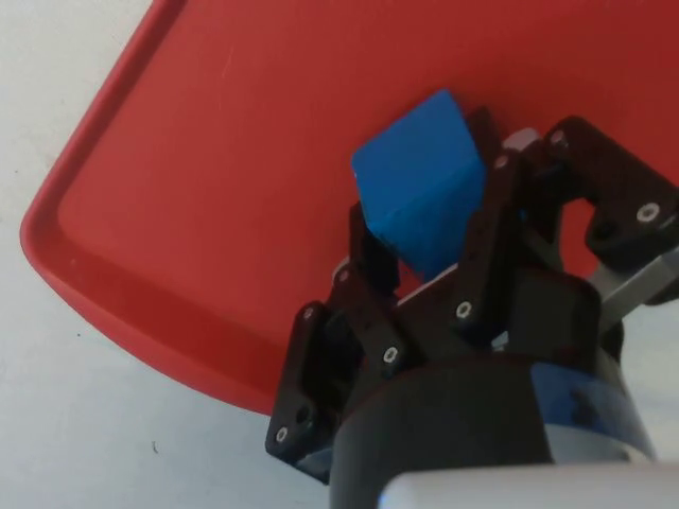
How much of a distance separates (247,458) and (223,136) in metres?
0.27

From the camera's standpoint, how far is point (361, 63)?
26.8 cm

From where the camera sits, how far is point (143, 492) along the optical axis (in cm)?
50.7

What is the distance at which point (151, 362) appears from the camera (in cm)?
35.4

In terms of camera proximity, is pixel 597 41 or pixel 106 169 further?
pixel 106 169

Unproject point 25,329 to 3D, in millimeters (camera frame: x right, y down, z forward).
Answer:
(-184, 37, 379)

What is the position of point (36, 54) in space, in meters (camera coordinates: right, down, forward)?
(-0.125, -0.086, 0.266)

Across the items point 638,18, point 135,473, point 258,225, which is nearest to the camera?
point 638,18

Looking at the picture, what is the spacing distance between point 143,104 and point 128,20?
35mm

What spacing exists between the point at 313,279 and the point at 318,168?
72 millimetres

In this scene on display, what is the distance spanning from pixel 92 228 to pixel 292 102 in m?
0.12

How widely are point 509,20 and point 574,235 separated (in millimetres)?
117

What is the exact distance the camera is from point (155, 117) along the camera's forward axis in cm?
28.4

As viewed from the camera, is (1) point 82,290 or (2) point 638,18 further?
(1) point 82,290

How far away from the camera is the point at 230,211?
31.9cm

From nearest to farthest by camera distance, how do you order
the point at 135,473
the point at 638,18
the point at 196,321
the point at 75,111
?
the point at 638,18 → the point at 75,111 → the point at 196,321 → the point at 135,473

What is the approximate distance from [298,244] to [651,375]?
0.801 feet

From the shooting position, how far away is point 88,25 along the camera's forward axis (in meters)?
0.26

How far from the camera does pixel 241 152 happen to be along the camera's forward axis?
0.30 m

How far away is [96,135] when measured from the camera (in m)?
0.29

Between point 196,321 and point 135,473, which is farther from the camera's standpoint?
point 135,473

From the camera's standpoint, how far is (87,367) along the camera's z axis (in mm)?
403

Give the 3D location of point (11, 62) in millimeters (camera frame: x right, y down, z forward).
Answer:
(-136, -84, 268)
